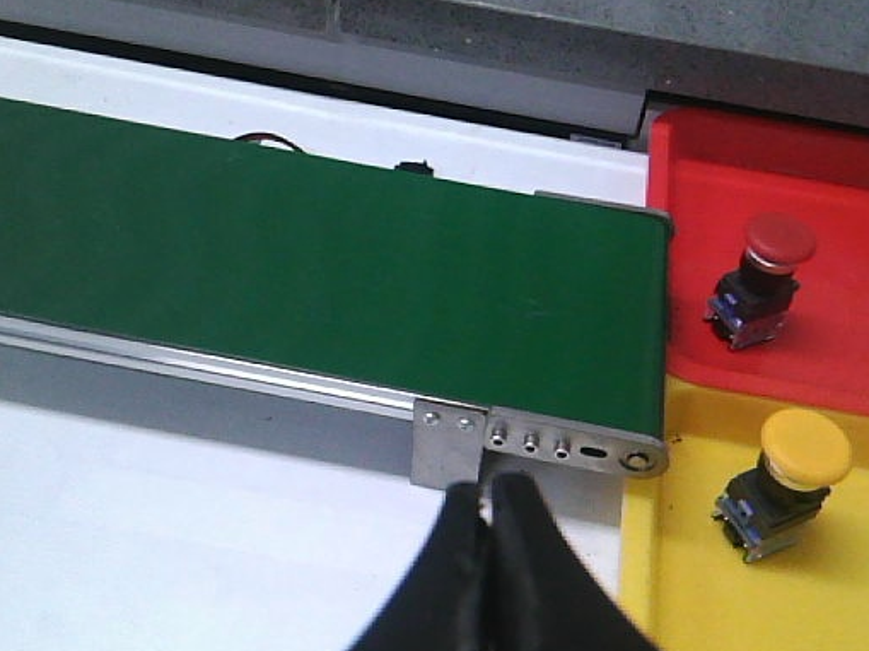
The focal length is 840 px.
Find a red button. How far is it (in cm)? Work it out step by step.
Pixel: (779, 236)
Edge pixels: (746, 239), (815, 239)
Size in pixels = 815 - 746 = 69 px
Actual size ≈ 3.5 cm
Depth = focal length × actual size / size in pixels = 840 × 3.5 / 69 = 42.6 cm
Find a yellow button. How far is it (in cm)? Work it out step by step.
Pixel: (808, 450)
Edge pixels: (762, 449), (851, 449)
Size in pixels = 851 - 762 = 89 px
Actual size ≈ 3.7 cm
Depth = focal length × actual size / size in pixels = 840 × 3.7 / 89 = 34.9 cm
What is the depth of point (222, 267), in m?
0.410
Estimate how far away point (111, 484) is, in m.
0.404
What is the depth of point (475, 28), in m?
0.563
